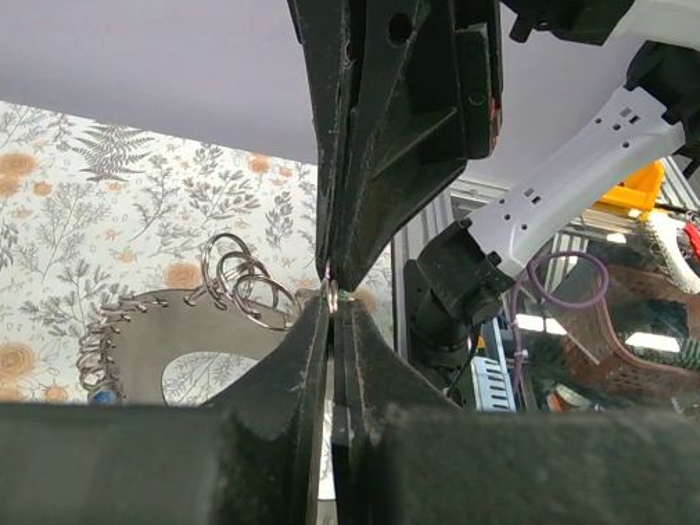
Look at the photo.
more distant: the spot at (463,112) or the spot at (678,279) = the spot at (678,279)
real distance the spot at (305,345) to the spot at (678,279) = 85.3cm
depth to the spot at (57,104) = 77.4cm
